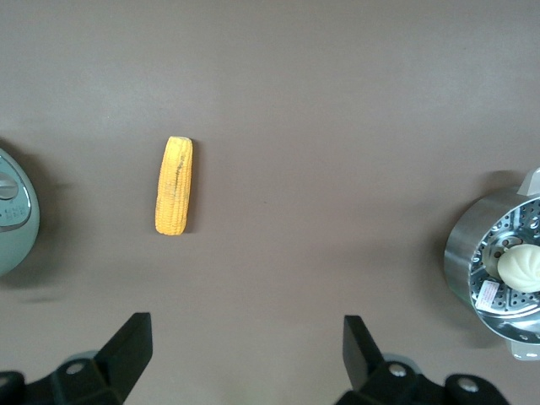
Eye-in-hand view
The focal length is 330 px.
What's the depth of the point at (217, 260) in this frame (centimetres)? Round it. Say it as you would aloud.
Fifty-six centimetres.
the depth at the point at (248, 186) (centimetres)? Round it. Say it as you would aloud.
Fifty-four centimetres.
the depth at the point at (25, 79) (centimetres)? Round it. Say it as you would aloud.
Fifty-one centimetres.
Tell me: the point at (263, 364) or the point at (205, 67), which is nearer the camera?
The point at (205, 67).
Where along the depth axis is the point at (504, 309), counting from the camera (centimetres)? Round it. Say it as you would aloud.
Fifty-five centimetres.
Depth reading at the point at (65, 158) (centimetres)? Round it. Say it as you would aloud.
Fifty-three centimetres.
